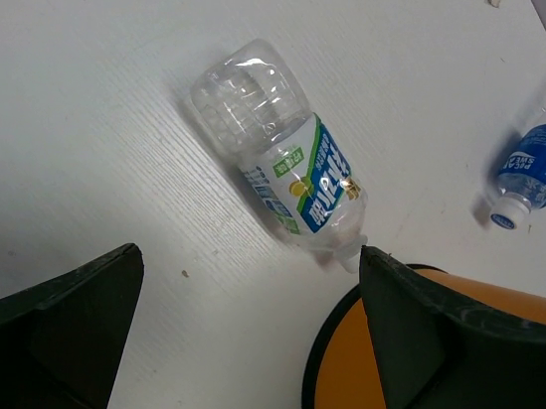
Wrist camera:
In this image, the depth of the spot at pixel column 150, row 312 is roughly 30 cm.
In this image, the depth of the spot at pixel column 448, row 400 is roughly 8 cm.
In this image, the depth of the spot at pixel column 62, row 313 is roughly 9 cm.
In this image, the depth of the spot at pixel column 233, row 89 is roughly 26 cm.
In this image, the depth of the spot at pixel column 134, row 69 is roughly 29 cm.
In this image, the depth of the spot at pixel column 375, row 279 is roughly 13 cm.
